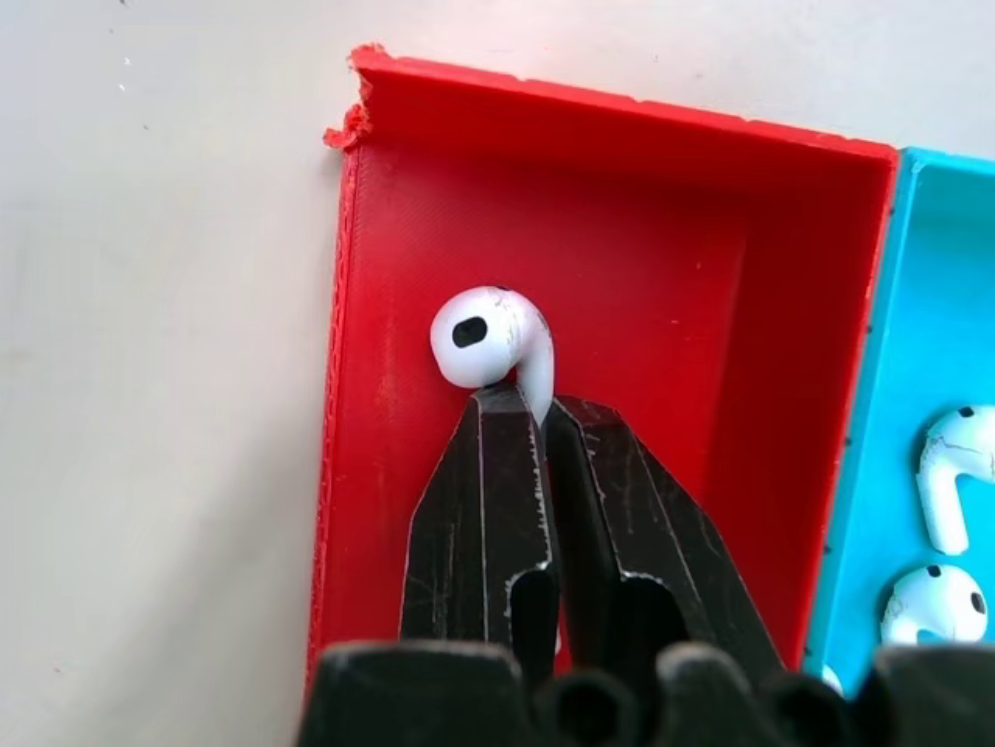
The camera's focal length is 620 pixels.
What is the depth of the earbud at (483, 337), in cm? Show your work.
Real size: about 2.0 cm
Edges: (437, 316), (553, 370)
Size in pixels = sqrt((553 - 437)^2 + (370 - 316)^2) = 128 px
Depth = focal length * real size / size in pixels = 620 * 2.0 / 128 = 9.7 cm
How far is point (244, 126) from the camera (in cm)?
9.4
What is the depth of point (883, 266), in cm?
8.6
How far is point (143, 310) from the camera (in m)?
0.10
